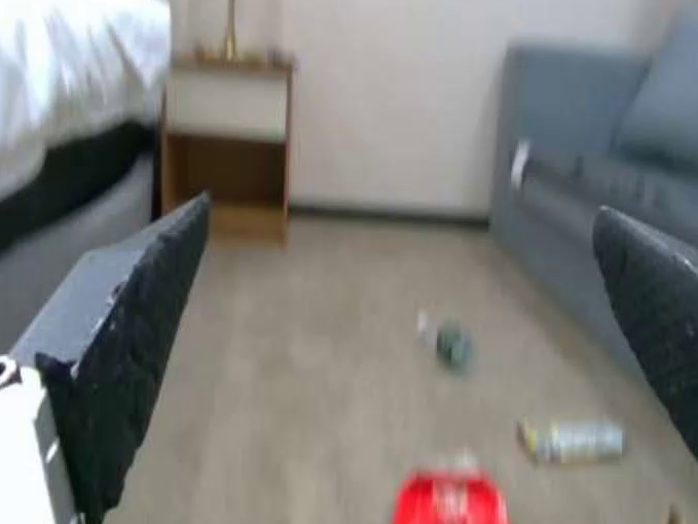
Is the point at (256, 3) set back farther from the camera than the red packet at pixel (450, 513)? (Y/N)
Y
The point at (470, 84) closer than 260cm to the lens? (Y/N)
Y
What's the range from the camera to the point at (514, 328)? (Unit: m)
1.302m
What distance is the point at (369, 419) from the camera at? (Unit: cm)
93.0cm
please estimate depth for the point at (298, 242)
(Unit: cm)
173.7cm
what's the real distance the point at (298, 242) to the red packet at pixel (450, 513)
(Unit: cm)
112.5cm
